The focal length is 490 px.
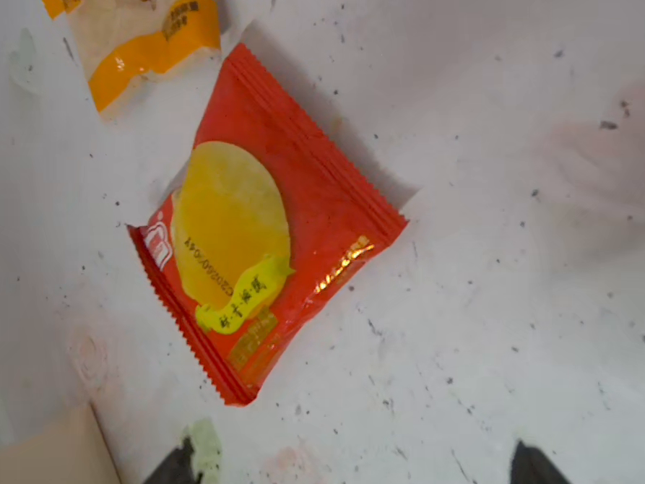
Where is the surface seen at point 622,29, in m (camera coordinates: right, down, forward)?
(0.075, -0.049, 0.112)

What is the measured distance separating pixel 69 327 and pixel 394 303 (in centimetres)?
21.8

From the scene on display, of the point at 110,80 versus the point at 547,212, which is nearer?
the point at 547,212

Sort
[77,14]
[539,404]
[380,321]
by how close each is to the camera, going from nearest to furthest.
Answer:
[539,404], [380,321], [77,14]

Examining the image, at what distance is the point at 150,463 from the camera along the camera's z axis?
275 millimetres

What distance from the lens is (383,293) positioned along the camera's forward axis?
169 millimetres

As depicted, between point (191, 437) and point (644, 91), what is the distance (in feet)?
0.764

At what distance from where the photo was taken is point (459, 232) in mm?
148

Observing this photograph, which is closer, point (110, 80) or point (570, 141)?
point (570, 141)

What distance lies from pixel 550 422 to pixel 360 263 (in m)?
0.071

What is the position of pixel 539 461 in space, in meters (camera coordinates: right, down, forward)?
(0.038, 0.035, 0.084)

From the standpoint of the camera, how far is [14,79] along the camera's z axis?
11.26 inches

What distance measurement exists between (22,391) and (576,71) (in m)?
0.380

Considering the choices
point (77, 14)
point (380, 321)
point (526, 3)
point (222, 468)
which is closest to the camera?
point (526, 3)

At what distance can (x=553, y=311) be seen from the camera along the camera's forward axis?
136 millimetres

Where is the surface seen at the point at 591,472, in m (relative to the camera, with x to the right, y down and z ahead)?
(0.077, 0.061, 0.139)

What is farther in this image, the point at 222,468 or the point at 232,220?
the point at 222,468

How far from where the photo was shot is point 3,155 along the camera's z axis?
0.310 meters

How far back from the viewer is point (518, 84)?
0.421ft

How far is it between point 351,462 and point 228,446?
2.70 inches

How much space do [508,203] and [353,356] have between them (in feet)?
0.258

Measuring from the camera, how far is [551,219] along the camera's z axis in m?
0.131

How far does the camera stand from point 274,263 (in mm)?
168
